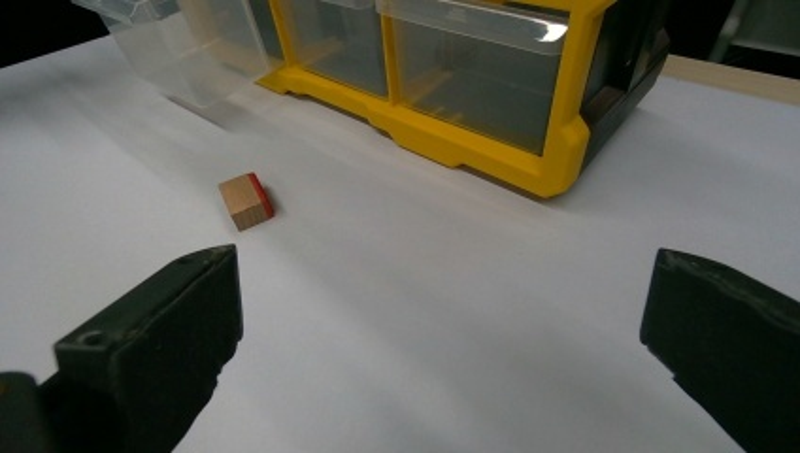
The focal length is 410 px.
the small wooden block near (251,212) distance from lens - 25.1 centimeters.
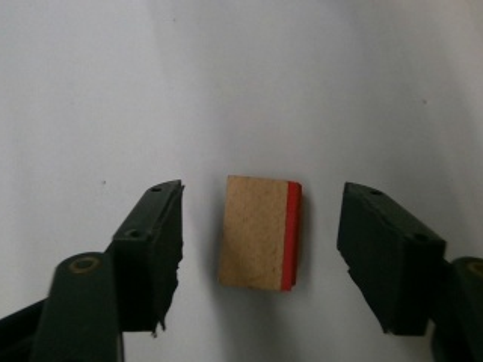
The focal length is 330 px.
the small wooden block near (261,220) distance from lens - 10.7 centimeters.
